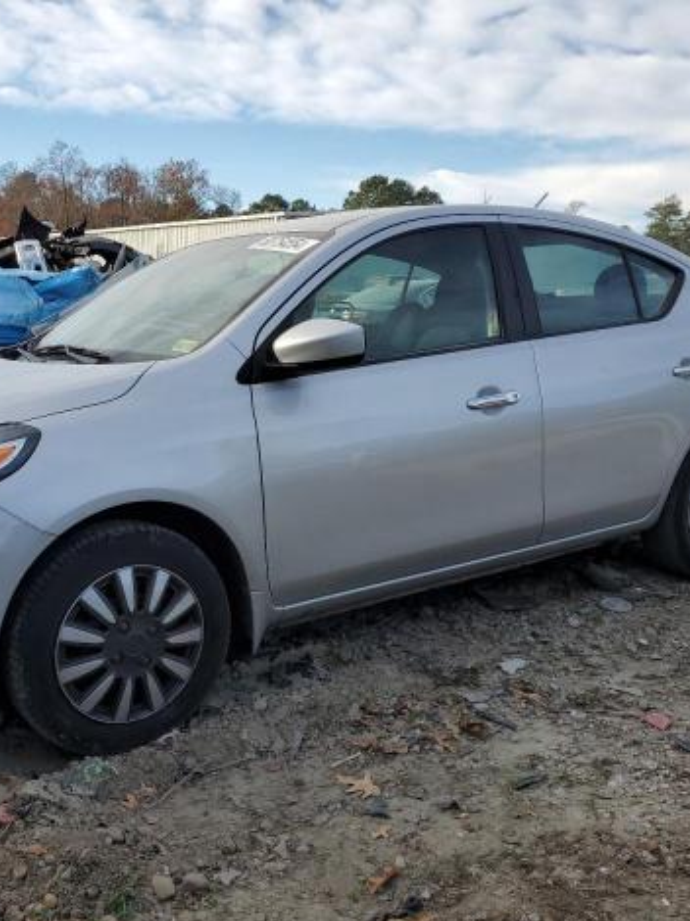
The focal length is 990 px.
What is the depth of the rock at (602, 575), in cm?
463.7
